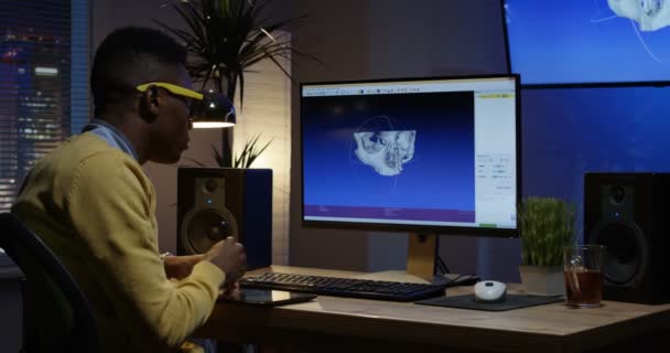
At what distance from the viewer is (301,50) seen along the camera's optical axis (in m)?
4.61

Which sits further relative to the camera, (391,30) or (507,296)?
(391,30)

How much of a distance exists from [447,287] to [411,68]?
6.54ft

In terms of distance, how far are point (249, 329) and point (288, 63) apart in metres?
2.18

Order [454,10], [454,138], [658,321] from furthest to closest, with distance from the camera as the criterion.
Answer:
[454,10], [454,138], [658,321]

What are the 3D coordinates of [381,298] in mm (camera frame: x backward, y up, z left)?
(-2098, -266, -102)

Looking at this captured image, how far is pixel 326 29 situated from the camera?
452cm

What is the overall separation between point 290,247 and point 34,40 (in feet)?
4.95

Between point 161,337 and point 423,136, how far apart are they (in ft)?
3.50

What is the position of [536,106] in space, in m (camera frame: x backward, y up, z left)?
(-3.84, 0.28, -0.80)

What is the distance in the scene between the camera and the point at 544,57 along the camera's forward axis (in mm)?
3678

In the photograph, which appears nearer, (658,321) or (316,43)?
(658,321)

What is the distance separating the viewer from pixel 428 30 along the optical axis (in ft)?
13.6

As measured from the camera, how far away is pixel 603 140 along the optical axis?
3699 mm

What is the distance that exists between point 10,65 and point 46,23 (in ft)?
0.81

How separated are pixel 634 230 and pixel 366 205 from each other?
0.74 meters

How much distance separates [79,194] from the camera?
5.22 ft

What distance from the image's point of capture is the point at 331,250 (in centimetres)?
451

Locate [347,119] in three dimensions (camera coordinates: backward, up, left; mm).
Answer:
(-2609, 154, -34)

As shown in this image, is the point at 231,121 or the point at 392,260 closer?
the point at 231,121

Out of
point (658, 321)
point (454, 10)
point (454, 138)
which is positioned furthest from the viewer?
point (454, 10)

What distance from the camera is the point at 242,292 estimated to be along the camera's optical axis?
220 cm

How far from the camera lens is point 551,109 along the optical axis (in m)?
3.81
